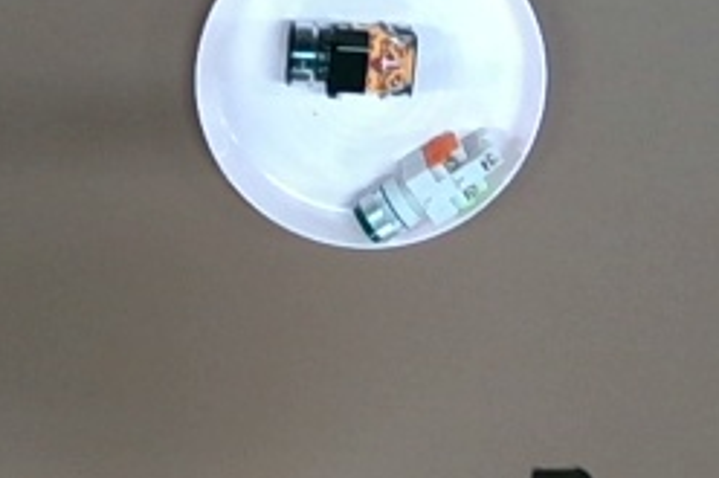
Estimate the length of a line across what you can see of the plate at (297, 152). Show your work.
Actual span ≈ 18.7 cm
Opposite edges: (195, 79), (546, 79)
Span in pixels = 546 - 195 = 351 px
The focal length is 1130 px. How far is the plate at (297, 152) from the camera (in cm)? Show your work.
Depth = focal length · actual span / span in pixels = 1130 · 18.7 / 351 = 60.2 cm
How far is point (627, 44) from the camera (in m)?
0.600
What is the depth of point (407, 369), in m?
0.651
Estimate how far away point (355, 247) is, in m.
0.634
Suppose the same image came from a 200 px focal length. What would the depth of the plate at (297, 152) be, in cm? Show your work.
Depth = focal length · actual span / span in pixels = 200 · 18.7 / 351 = 10.7 cm
